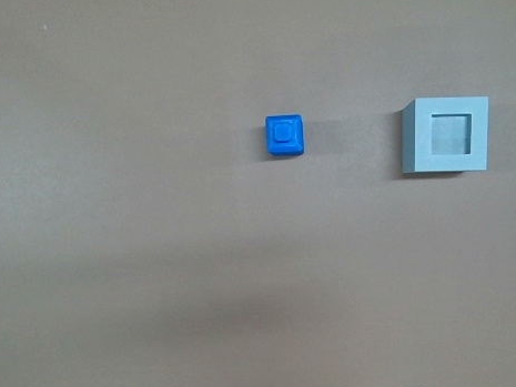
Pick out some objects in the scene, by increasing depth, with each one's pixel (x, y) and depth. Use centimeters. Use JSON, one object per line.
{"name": "light blue square block", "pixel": [439, 134], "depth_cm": 54.0}
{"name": "blue cube", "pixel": [284, 133], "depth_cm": 54.1}

